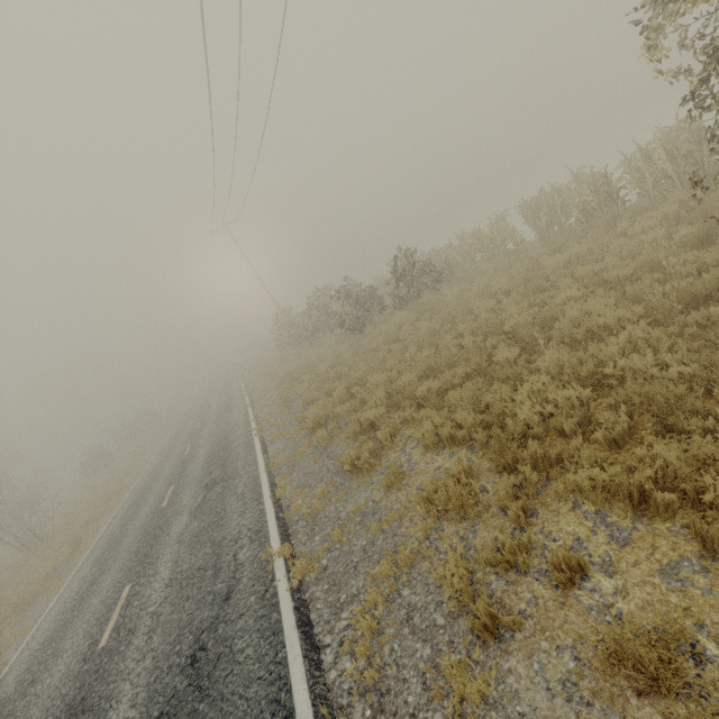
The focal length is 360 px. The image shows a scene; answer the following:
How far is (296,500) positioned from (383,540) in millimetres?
3049

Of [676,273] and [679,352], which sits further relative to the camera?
[676,273]

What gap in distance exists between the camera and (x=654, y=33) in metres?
5.84

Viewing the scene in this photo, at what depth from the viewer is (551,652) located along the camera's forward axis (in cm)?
296

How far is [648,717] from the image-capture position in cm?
237

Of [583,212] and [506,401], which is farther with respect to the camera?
[583,212]

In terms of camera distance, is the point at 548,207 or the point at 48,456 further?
the point at 48,456

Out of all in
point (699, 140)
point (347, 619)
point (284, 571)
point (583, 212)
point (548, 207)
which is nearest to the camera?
point (347, 619)

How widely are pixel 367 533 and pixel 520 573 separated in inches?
94.4

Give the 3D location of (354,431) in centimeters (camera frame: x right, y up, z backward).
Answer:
(-12, -169, -838)

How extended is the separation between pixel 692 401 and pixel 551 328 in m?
3.93

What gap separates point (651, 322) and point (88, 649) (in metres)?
11.6

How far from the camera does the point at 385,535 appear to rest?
523 centimetres

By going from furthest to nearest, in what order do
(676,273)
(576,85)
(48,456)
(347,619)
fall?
(576,85)
(48,456)
(676,273)
(347,619)

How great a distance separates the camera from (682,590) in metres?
2.82

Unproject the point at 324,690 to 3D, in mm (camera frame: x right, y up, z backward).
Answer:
(-365, -3412, -3707)

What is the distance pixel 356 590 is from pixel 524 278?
32.2ft

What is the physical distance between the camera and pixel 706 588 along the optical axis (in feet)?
9.07

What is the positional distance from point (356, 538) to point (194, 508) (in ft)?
22.0

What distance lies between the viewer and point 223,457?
13.3 m
